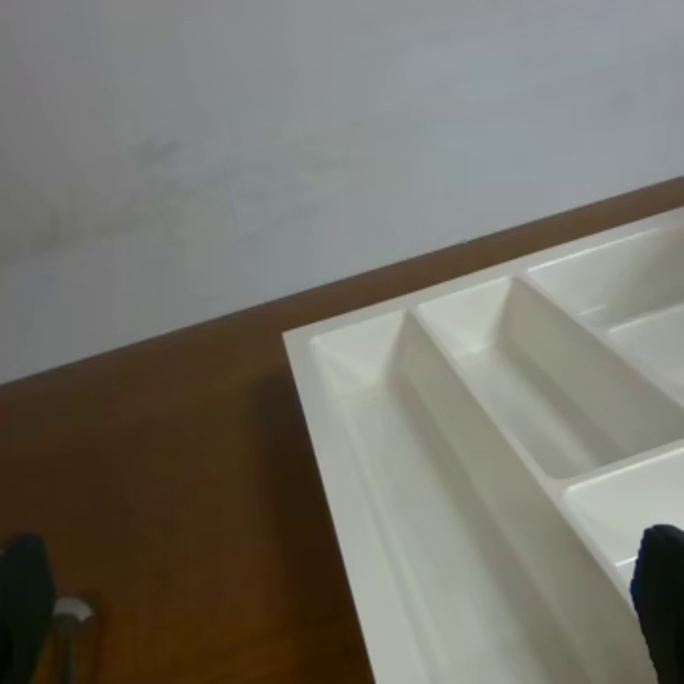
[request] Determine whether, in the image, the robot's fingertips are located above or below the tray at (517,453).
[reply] The robot's fingertips appear below the tray at (517,453) in the image.
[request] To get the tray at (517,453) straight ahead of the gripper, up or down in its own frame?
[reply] In the end effector's frame, the vertical direction toward the tray at (517,453) is down.
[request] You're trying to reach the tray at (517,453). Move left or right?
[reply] For alignment with the tray at (517,453), the direction of travel is right.
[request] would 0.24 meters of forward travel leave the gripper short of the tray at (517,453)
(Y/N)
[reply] N
